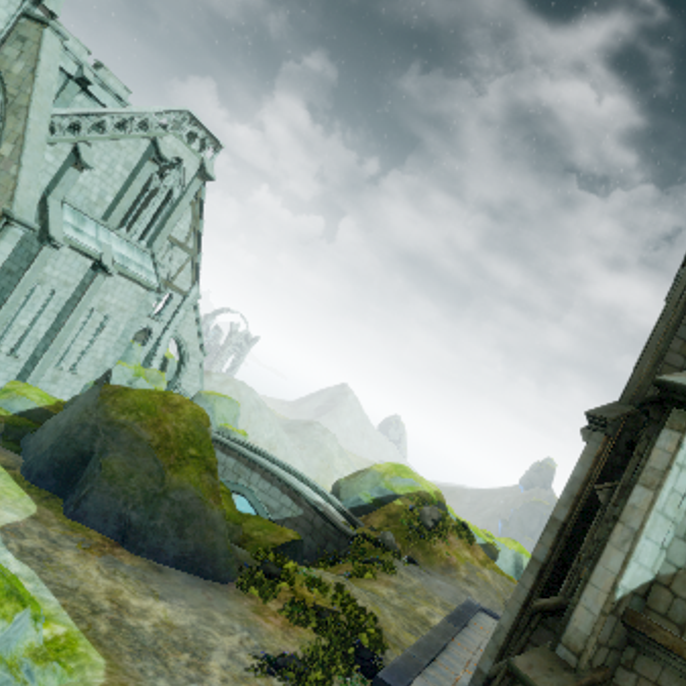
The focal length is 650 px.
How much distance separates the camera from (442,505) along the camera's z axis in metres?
39.9

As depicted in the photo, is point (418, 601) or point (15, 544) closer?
point (15, 544)

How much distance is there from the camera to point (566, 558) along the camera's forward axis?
17.6 metres

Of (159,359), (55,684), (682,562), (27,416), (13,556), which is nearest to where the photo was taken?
(682,562)

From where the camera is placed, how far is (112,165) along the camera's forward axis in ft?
95.5

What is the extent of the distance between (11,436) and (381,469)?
2250 cm

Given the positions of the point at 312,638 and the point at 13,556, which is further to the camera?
the point at 312,638

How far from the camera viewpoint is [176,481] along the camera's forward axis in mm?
18084

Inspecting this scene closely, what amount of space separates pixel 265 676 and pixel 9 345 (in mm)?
19430

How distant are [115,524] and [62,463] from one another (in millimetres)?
2373

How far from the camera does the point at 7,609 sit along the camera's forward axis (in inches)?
398

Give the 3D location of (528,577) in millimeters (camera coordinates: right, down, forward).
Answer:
(5164, 6362, 17751)

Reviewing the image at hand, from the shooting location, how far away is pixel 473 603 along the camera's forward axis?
29.6 m

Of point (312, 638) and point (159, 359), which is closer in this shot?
point (312, 638)

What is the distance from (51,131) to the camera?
2643 centimetres

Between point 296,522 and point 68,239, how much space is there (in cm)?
1637

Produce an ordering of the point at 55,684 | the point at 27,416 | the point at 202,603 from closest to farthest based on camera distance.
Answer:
the point at 55,684 → the point at 202,603 → the point at 27,416

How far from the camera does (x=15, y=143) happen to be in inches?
820

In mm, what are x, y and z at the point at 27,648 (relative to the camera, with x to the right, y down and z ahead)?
(-4657, 4556, 10700)

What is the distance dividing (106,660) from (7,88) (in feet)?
58.4

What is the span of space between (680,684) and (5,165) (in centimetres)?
2148

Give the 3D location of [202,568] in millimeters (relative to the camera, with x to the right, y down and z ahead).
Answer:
(-3529, 5837, 17907)

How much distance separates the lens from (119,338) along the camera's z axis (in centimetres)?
3291
